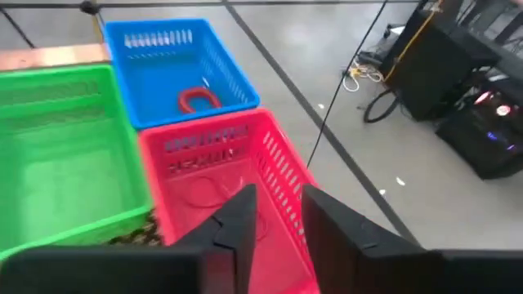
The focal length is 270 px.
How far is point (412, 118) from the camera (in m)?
2.013
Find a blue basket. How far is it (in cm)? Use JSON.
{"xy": [176, 60], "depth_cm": 32.4}
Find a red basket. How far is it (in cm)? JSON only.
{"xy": [244, 163], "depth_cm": 25.7}
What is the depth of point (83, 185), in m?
0.217
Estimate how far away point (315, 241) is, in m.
0.088
